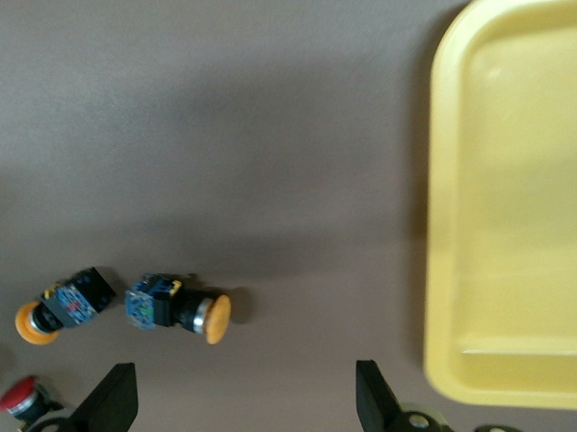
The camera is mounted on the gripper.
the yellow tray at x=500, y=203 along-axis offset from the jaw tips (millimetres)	76
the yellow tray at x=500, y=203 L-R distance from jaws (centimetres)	right by 15.6
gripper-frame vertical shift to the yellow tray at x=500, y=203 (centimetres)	up by 7.0
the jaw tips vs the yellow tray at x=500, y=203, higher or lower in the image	lower
